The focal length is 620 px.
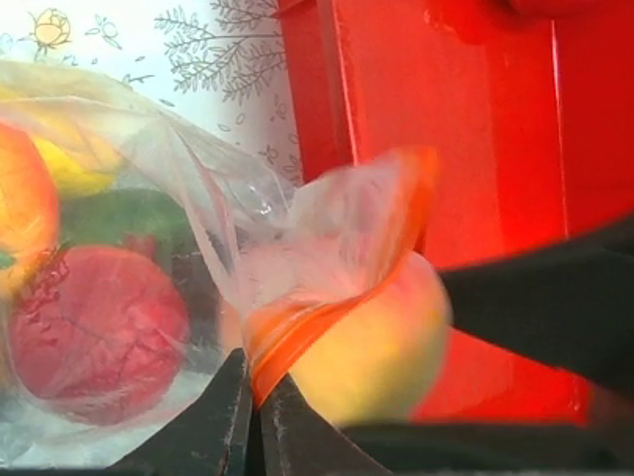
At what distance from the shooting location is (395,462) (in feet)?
0.58

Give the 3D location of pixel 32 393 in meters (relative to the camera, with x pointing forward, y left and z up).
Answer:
(0.236, 0.116, -0.063)

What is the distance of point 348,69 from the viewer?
31.5 centimetres

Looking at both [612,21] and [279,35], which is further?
[612,21]

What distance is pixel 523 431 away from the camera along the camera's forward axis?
0.16 meters

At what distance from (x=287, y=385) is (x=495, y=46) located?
1.397 feet

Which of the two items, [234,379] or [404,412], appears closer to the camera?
[234,379]

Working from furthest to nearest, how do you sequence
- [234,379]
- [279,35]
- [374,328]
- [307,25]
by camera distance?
1. [279,35]
2. [307,25]
3. [374,328]
4. [234,379]

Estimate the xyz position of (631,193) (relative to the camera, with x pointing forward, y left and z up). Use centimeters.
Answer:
(49.5, -24.0, 3.3)

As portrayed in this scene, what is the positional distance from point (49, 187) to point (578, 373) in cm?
22.2

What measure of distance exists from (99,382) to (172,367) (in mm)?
30

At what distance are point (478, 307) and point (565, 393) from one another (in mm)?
372

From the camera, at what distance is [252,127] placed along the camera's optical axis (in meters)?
0.37

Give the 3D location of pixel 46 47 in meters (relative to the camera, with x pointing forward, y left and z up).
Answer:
(0.304, 0.136, 0.095)

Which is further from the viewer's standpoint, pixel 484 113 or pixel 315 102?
pixel 484 113

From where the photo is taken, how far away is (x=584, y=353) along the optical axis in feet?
0.76

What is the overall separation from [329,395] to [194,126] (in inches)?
8.45

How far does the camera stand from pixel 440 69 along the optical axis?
450 millimetres

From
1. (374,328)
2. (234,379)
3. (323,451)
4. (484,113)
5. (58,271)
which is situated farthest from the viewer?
(484,113)

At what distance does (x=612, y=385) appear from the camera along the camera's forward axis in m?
0.23

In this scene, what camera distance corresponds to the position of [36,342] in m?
0.23

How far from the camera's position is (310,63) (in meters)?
0.35

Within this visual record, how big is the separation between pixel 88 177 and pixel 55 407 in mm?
101
